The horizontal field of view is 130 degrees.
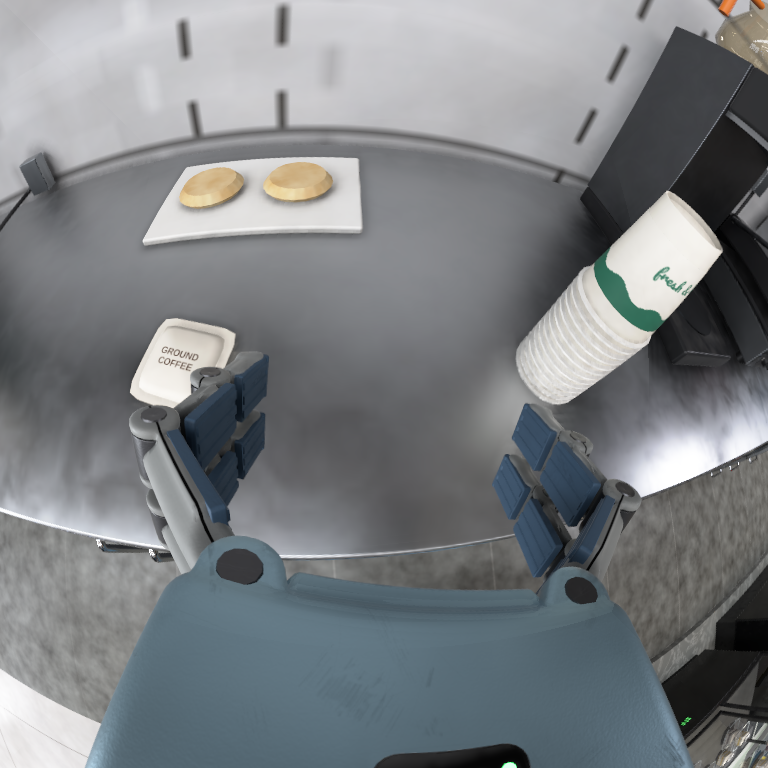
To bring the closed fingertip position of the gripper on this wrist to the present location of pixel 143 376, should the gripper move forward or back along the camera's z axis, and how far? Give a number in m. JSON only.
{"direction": "forward", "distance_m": 0.113}

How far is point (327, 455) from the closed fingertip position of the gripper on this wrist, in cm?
14.4

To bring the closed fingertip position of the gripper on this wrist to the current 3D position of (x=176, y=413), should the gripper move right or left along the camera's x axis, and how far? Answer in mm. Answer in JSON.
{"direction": "left", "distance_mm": 60}

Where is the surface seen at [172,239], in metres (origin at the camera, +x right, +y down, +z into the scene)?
(-0.274, -0.187, 0.350)

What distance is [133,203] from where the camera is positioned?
0.387m

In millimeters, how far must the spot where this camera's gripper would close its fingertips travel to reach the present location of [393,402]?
158

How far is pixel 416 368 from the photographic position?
12.75 inches

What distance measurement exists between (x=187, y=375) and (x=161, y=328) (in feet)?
0.251

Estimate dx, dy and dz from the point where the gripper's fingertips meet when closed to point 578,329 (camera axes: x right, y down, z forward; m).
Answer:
(0.158, -0.066, 0.098)

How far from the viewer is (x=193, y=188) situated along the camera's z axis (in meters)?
0.364

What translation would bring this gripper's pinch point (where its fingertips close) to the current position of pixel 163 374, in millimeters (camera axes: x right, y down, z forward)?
(-206, -29, 117)

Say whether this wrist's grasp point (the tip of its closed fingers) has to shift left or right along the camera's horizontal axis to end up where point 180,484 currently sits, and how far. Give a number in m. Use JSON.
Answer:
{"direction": "left", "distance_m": 0.046}

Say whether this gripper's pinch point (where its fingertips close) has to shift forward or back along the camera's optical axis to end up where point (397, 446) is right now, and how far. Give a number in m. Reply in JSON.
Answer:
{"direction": "forward", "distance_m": 0.141}

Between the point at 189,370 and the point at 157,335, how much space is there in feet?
0.228

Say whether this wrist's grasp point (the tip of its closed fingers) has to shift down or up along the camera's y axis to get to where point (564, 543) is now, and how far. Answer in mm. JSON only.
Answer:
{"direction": "down", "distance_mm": 39}

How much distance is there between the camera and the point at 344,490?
265mm

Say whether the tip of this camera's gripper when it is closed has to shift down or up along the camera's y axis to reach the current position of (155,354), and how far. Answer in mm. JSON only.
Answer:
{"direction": "up", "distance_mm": 49}

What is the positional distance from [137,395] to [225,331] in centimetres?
10.8

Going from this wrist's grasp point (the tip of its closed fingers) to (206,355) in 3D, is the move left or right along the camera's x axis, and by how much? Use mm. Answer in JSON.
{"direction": "left", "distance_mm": 165}

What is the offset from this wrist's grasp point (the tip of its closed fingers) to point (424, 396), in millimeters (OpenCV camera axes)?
(34, -9, 165)
